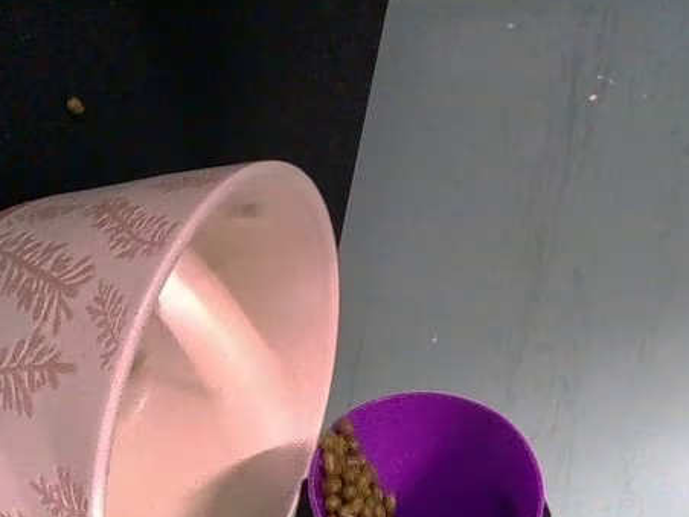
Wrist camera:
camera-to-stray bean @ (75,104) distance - 19.4 cm
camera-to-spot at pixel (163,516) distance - 19.7 cm
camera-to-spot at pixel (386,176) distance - 76.6 cm
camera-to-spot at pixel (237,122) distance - 29.3 cm
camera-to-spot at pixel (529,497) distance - 14.0 cm
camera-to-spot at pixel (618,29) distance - 71.7 cm
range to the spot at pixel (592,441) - 64.7 cm
